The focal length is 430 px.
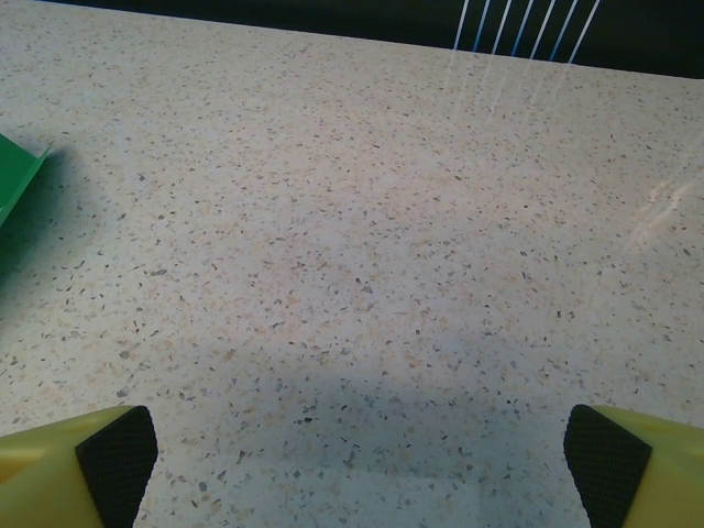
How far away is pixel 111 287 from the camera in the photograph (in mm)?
201

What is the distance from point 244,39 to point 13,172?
0.745 feet

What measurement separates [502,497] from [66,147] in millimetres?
299

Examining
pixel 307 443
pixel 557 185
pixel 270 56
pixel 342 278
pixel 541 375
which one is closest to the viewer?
pixel 307 443

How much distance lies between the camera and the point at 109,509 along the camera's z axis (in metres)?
0.08

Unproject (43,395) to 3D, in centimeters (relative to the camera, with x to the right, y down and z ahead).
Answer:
(-12.2, 5.0, 16.7)

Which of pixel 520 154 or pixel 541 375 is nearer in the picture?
pixel 541 375

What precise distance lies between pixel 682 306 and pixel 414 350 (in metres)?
0.15

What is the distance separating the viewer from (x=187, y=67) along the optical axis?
0.33m

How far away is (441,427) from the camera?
17.2 centimetres

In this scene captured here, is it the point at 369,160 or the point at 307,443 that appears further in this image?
the point at 369,160

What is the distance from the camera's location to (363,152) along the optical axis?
0.28 meters

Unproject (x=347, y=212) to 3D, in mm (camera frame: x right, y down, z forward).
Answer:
(-4, -32, 245)

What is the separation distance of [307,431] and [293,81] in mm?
266

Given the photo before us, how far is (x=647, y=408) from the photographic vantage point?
18.3cm

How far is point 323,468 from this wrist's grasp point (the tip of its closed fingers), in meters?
0.08

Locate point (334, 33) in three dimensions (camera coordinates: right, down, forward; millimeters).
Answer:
(-18, -229, 417)

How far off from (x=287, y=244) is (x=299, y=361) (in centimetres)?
6.8

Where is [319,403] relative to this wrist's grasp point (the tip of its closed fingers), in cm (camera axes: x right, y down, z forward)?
(-1.5, 2.0, 8.1)

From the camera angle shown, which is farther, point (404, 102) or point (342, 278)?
point (404, 102)

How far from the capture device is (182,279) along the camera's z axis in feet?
0.68

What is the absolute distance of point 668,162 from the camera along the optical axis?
11.97 inches

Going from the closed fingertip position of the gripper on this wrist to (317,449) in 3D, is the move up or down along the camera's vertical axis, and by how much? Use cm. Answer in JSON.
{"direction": "down", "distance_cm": 3.4}

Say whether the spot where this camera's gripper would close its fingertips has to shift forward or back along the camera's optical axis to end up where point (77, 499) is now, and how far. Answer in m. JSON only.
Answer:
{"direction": "back", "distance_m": 0.024}

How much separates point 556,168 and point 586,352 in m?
0.14

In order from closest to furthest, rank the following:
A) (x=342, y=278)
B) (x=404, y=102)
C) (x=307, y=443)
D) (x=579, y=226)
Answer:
(x=307, y=443) < (x=342, y=278) < (x=579, y=226) < (x=404, y=102)

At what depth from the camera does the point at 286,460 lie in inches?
6.28
